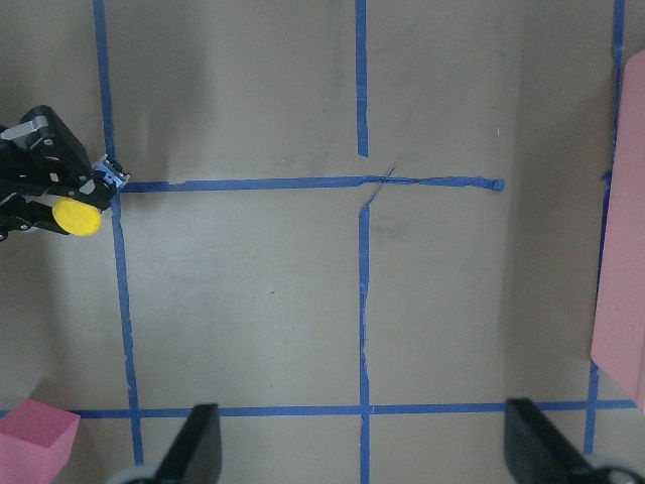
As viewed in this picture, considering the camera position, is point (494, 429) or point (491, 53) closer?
point (491, 53)

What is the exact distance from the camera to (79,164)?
0.36 meters

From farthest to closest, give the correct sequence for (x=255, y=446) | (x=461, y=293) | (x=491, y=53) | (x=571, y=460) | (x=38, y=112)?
(x=255, y=446) > (x=461, y=293) > (x=491, y=53) > (x=38, y=112) > (x=571, y=460)

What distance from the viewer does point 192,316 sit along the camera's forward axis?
474 mm

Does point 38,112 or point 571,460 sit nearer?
point 571,460

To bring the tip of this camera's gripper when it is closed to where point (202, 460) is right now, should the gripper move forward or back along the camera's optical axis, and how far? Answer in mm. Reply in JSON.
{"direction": "back", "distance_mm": 36}

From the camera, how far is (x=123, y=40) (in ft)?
1.42

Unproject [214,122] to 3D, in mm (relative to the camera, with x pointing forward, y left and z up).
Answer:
(442, 104, 115)

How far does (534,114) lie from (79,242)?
17.99 inches

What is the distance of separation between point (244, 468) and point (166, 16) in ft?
1.51

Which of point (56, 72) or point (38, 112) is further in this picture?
point (56, 72)

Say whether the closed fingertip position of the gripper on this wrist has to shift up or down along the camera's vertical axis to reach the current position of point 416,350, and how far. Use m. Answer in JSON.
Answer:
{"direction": "down", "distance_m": 0.051}

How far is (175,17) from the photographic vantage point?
16.82 inches

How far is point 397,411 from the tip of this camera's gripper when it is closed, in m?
0.35

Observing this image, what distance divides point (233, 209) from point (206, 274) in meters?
0.07

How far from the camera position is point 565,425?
48.7 cm

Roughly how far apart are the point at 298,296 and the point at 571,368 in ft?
0.95

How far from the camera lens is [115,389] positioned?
1.603ft

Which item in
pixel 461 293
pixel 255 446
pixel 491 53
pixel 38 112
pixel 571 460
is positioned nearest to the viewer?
pixel 571 460

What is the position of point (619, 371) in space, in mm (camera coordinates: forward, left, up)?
(418, -265, -115)

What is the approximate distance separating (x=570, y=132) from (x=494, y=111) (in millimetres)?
76

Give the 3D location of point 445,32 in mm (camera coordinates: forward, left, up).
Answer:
(426, -111, 192)

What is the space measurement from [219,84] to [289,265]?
184 millimetres

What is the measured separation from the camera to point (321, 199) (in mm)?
453

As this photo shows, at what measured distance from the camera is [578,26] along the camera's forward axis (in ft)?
1.39

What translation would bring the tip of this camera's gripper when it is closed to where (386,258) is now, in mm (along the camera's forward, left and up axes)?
(301, -50, 43)

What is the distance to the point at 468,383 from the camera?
48.2 centimetres
